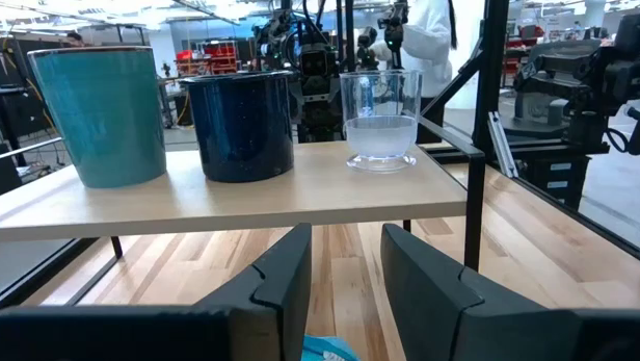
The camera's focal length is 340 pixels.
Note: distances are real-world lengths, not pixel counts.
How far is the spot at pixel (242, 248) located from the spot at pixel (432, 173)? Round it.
30 cm.
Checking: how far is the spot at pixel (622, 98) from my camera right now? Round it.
68 cm.
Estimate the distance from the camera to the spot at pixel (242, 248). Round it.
48 cm.
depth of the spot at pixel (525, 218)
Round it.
50 cm.
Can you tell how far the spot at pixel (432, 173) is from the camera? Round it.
29 cm.
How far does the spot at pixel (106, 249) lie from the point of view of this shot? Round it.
49 cm.
